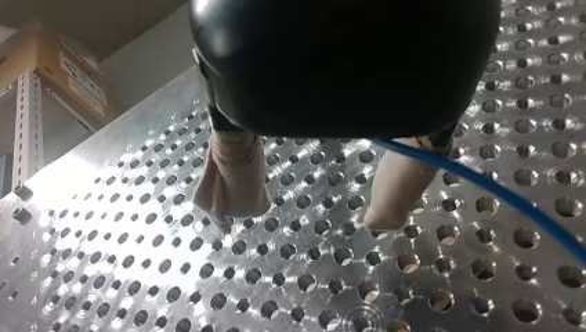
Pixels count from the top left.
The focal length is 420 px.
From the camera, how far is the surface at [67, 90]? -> about 134.1 centimetres
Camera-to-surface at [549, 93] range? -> about 19.3 centimetres
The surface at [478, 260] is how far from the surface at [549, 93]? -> about 9.1 centimetres
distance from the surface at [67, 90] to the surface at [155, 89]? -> about 47.9 centimetres
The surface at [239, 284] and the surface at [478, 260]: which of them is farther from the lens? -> the surface at [239, 284]
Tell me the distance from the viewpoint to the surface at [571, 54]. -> about 20.1 centimetres
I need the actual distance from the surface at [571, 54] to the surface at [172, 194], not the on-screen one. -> about 22.6 centimetres
